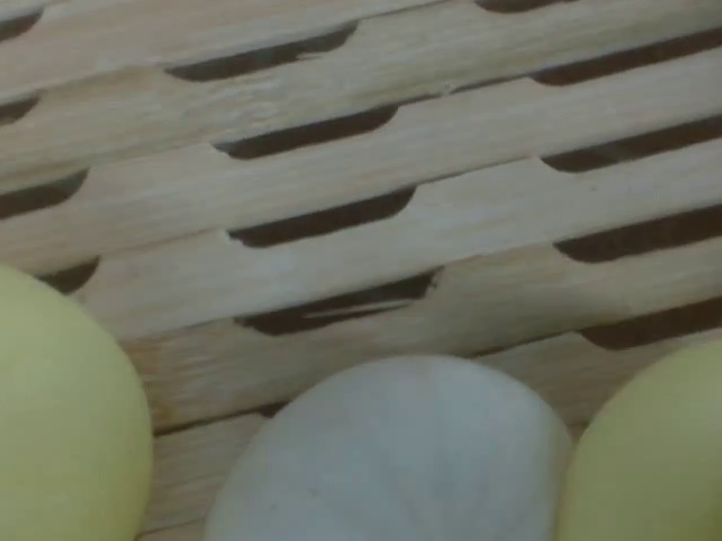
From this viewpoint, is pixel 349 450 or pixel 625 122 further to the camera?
pixel 625 122

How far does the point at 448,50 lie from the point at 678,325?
0.056m

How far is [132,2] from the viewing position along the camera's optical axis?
0.556ft

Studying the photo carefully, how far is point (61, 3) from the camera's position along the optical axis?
170 millimetres

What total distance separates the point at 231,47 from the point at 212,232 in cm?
3.1

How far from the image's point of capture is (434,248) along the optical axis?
158 mm

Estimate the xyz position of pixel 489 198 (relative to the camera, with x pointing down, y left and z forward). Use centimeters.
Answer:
(-1.1, -2.0, 15.9)

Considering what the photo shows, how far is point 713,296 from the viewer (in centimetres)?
15.2

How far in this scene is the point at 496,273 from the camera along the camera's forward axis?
15.6 centimetres

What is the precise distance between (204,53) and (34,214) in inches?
1.43

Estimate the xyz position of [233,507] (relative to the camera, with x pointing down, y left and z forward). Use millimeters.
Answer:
(30, 16, 130)

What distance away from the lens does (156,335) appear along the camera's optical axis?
0.158 meters

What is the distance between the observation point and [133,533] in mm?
138

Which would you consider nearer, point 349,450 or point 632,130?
point 349,450

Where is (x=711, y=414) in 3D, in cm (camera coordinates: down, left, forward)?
(1.6, -3.9, 11.2)

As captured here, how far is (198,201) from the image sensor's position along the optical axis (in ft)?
0.532

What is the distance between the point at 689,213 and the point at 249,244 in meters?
0.068

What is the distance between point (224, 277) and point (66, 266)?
0.024m

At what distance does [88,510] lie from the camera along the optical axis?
0.132 meters

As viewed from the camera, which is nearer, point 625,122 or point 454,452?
point 454,452

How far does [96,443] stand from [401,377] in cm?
3.9
